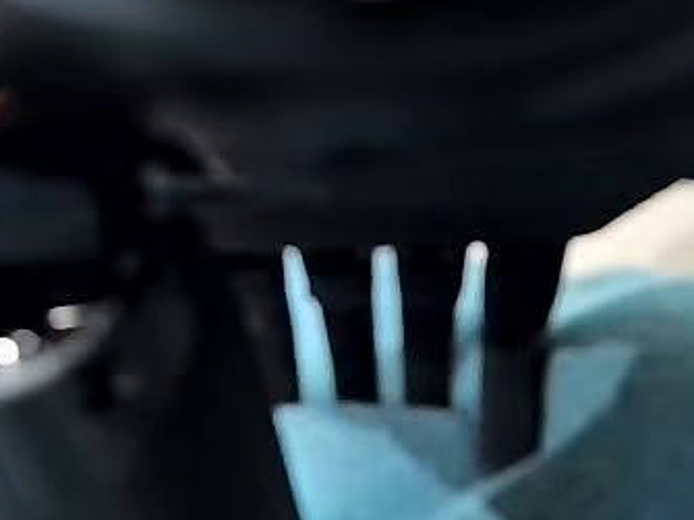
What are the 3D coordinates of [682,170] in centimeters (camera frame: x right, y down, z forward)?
(3.5, -0.9, 6.4)

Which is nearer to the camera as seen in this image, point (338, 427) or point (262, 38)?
point (262, 38)

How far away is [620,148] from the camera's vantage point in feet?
0.20

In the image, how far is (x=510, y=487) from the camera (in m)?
0.11

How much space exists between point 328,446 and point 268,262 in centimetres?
4.1

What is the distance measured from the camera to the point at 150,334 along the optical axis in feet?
0.21

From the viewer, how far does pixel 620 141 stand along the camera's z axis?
0.198 ft

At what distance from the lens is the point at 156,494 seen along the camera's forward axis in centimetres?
6.3

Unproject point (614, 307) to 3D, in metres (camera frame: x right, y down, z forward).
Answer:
(0.061, 0.011, 0.137)

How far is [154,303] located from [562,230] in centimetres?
4.7

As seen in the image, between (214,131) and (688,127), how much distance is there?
4.3cm

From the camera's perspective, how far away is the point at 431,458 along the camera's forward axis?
0.394 feet

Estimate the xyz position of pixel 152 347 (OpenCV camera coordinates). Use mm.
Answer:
(-19, 9, 65)

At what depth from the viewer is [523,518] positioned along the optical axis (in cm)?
10.5

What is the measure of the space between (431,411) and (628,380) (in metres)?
0.04

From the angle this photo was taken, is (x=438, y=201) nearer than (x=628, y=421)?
Yes

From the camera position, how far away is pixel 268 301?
0.376 feet

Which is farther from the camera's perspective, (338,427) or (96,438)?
(338,427)

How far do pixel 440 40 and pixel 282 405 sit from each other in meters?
0.09

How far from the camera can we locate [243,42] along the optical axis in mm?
53

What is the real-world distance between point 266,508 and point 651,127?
59mm
